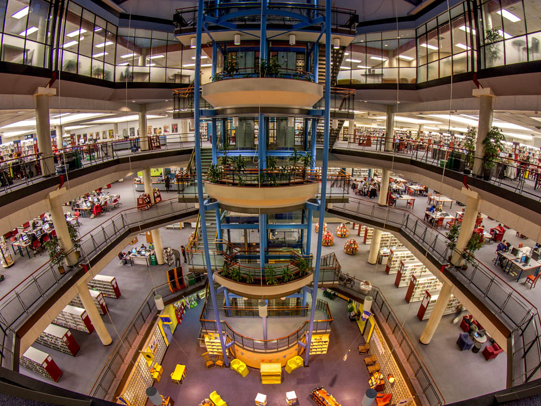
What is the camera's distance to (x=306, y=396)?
13.6 m

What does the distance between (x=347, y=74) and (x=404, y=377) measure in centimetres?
1872

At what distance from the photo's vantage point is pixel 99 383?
1121 cm

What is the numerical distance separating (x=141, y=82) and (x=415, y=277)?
22.0 metres

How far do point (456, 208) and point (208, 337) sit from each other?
2412 centimetres

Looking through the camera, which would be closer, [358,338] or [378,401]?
[378,401]

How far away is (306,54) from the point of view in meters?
14.9

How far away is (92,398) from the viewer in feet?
6.10

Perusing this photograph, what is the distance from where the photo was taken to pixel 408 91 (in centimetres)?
1751

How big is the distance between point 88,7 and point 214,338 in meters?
19.4

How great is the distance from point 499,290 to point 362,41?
17017 mm

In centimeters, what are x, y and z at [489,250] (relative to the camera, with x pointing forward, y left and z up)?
(1681, -1371, -295)

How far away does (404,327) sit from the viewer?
15.1 meters

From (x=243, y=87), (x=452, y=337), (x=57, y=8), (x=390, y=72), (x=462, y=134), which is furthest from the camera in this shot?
(x=462, y=134)

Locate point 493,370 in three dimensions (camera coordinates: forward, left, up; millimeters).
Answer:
(12863, -10675, -8037)

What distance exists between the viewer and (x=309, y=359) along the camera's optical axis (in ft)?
51.6

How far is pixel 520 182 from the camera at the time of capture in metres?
10.4

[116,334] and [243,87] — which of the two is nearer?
[243,87]

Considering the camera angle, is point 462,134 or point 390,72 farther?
point 462,134

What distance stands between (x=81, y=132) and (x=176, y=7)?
32190mm

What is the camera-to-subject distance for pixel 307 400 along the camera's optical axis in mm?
13406

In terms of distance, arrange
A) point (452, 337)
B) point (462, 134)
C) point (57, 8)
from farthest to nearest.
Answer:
point (462, 134) → point (452, 337) → point (57, 8)

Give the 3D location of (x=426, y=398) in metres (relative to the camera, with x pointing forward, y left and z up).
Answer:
(11.20, -6.54, -8.20)
